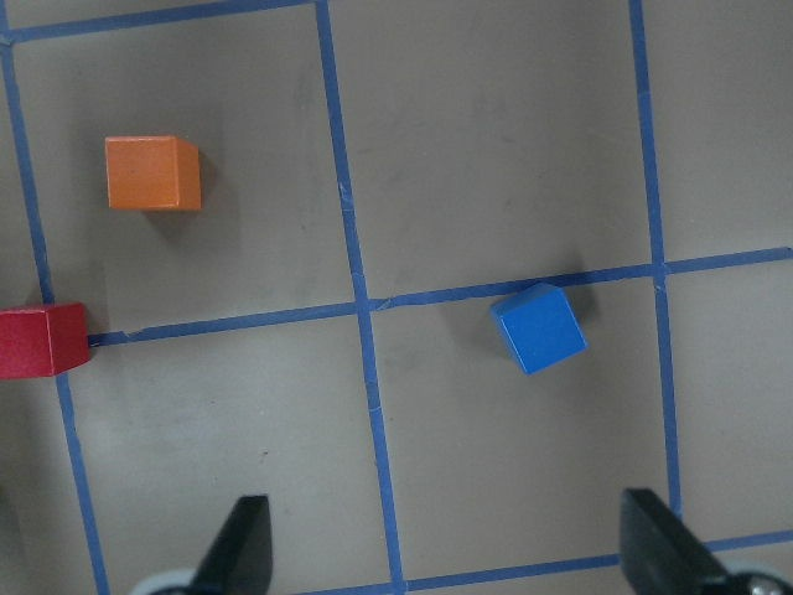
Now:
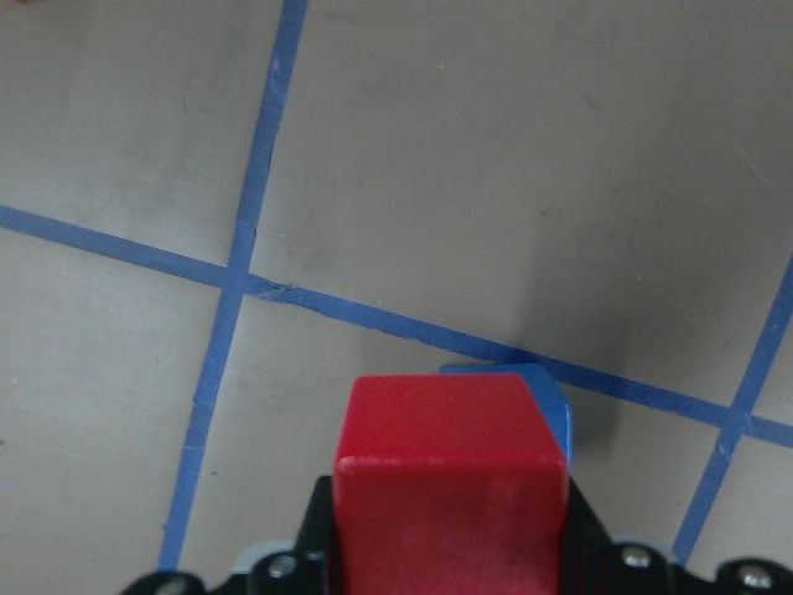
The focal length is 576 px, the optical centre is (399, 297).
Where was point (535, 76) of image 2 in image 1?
[474, 138]
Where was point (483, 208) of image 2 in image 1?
[476, 214]
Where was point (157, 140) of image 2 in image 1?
[295, 250]
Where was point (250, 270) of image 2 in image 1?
[369, 297]
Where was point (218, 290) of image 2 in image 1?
[355, 315]
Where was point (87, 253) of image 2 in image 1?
[279, 325]
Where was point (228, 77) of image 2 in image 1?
[320, 203]
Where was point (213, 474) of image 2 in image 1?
[390, 420]
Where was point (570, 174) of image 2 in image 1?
[512, 178]
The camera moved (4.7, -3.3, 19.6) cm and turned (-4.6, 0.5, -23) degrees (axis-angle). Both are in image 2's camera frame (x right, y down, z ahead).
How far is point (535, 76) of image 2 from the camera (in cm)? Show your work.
In image 1: (474, 138)
Lens distortion: small
Corrected for the turn = (474, 138) rotated by (4.6, -0.5, 23) degrees = (537, 131)
Shift in y = 131 - 76 = 55 px
Pixels from centre = 131 - 297 = -166 px
Depth = (focal length × move down - pixels from centre × move ahead) / shift = (576 × (-3.3) - (-166) × 19.6) / 55 = (-1900.8 - (-3253.6)) / 55 = 1352.8 / 55 = 24.6 cm
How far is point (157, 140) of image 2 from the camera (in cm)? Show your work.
In image 1: (295, 250)
Lens distortion: small
Corrected for the turn = (295, 250) rotated by (4.6, -0.5, 23) degrees = (325, 166)
Shift in x = 325 - 157 = 168 px
Pixels from centre = 325 - 399 = -74 px
Depth = (focal length × move right - pixels from centre × move ahead) / shift = (576 × 4.7 - (-74) × 19.6) / 168 = (2707.2 - (-1450.4)) / 168 = 4157.6 / 168 = 24.7 cm
